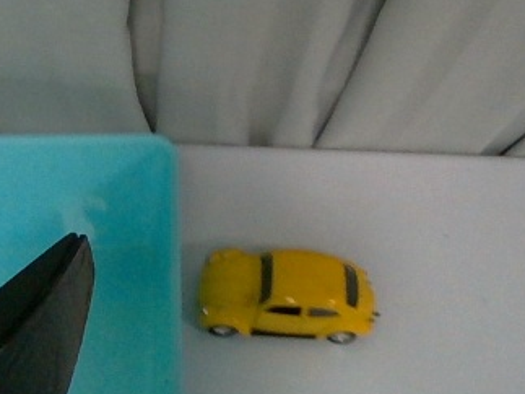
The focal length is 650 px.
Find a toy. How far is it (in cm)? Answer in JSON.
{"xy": [277, 292], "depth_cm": 35.4}
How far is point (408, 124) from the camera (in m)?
0.451
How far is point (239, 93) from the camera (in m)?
0.407
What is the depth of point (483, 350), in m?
0.400
